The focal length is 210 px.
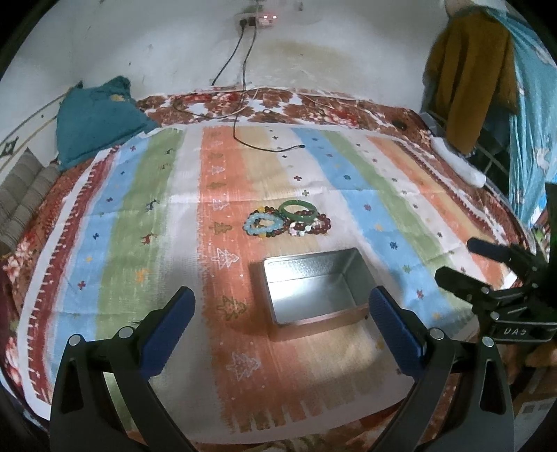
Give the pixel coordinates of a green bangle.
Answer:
(298, 209)

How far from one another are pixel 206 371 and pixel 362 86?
138.6 centimetres

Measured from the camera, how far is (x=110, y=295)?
0.242 m

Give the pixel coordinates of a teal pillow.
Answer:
(97, 122)

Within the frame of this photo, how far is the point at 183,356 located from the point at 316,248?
27.8 cm

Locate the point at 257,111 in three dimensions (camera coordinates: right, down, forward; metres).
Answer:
(-0.103, -0.494, 0.795)

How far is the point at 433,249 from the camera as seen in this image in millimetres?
416

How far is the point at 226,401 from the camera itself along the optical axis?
183 mm

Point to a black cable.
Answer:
[274,151]

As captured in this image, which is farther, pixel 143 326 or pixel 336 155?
pixel 336 155

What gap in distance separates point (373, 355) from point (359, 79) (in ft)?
4.231

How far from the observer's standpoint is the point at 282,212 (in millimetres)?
427

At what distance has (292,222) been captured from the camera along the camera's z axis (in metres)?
0.411

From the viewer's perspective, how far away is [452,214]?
541mm

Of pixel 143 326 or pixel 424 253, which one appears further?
pixel 424 253

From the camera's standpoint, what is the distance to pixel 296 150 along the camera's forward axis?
61.6 centimetres

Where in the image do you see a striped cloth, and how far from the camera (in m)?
(139, 243), 0.319 m

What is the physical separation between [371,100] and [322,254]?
122.4cm

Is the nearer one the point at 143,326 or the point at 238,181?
the point at 143,326

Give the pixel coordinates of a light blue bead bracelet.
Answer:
(264, 224)

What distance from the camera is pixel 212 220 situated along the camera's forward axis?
14.96 inches

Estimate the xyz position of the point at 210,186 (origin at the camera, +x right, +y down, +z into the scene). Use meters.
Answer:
(-0.157, -0.094, 0.445)
